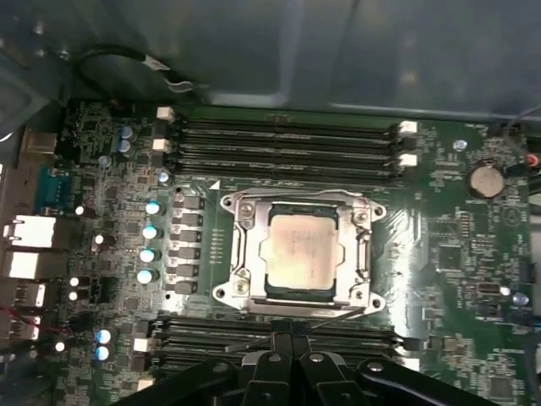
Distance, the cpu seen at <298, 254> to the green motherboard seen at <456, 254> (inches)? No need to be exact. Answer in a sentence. The distance from the cpu seen at <298, 254> to the green motherboard seen at <456, 254> is 4 inches.
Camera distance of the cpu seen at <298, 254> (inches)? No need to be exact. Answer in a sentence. From the lens, the cpu seen at <298, 254> is about 8 inches away.
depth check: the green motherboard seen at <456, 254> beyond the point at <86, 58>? Yep
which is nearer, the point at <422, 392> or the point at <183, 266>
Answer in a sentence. Between the point at <422, 392> and the point at <183, 266>, the one more in the foreground is the point at <422, 392>.
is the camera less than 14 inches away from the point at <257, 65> Yep
